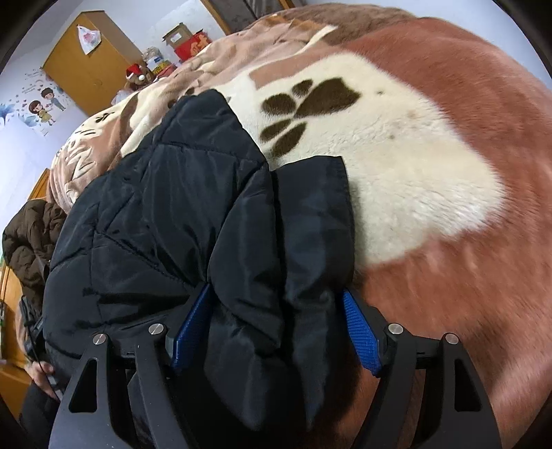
1. Where in the image can you see the black padded jacket? If something is missing from the image, reply NOT_FOUND.
(165,214)
2. Need depth of the spot at (309,184) from the camera. Answer in cm. Reply in plain English.
Approximately 12.0 cm.
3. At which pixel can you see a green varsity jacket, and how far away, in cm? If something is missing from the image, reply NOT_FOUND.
NOT_FOUND
4. What's the depth of the spot at (168,216) in this frame (cm)? Reply in plain English.
Somewhere near 14.1 cm.
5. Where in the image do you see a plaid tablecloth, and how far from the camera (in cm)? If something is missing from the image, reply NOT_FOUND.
NOT_FOUND
